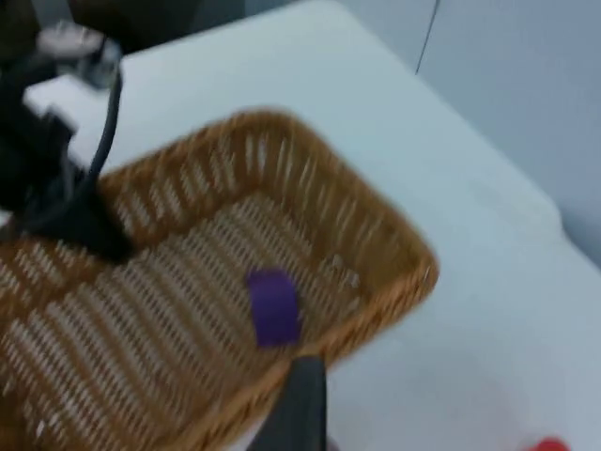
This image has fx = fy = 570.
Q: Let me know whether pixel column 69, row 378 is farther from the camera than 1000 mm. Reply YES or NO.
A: NO
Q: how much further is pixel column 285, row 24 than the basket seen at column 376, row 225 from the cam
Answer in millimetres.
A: 328
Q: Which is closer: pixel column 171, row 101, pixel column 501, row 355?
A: pixel column 501, row 355
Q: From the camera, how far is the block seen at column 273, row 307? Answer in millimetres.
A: 521
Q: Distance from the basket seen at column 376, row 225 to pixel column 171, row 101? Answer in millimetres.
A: 361
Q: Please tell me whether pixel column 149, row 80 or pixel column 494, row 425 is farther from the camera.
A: pixel column 149, row 80
